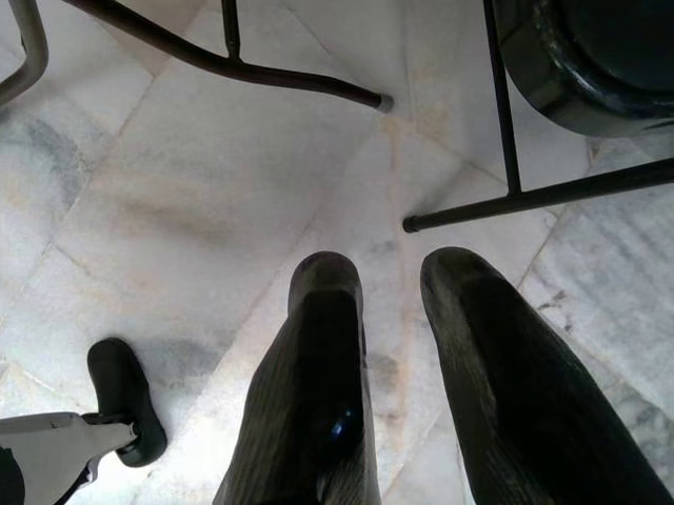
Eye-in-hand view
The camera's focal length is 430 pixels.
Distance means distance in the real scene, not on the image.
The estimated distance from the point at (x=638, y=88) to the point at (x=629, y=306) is 564 mm.
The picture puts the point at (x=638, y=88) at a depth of 243 mm.
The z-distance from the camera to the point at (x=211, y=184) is 653 mm.
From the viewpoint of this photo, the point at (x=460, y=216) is 573 mm away.
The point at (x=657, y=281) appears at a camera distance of 683 mm.
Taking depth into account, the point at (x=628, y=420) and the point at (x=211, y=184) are 766 mm apart.
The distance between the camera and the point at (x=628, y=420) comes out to 686 mm.
